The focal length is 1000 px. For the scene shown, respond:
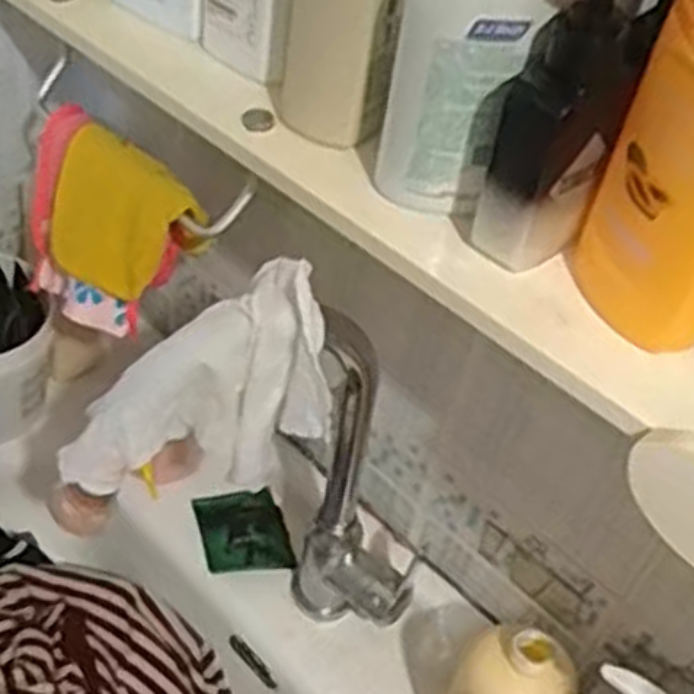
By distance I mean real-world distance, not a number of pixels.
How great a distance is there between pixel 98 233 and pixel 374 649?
37.6 cm

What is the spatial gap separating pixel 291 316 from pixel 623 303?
16.6 cm

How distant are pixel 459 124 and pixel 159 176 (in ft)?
0.750

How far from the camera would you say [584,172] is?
482mm

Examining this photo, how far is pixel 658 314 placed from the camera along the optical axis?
460 millimetres

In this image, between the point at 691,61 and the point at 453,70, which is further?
the point at 453,70

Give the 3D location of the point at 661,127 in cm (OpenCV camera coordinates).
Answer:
(12.8, -9.0, 44.3)

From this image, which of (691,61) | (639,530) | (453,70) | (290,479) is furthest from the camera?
(290,479)

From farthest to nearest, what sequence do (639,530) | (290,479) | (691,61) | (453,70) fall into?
(290,479) → (639,530) → (453,70) → (691,61)

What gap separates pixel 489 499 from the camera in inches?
27.79

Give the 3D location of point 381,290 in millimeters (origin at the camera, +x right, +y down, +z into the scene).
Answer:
(22, -38, 690)

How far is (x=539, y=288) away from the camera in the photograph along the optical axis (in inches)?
19.79

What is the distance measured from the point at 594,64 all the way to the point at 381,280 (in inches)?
10.28

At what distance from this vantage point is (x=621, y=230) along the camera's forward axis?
1.548 ft

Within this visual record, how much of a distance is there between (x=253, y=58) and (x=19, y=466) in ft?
1.501

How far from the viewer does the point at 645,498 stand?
0.452 metres

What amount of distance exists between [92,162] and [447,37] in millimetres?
276

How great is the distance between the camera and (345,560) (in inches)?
29.22

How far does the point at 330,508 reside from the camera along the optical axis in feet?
2.376

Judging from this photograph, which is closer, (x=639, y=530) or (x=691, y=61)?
(x=691, y=61)

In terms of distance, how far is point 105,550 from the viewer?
0.902 meters

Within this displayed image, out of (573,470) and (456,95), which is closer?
(456,95)

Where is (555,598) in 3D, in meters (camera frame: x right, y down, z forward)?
(0.140, 0.173, 0.703)
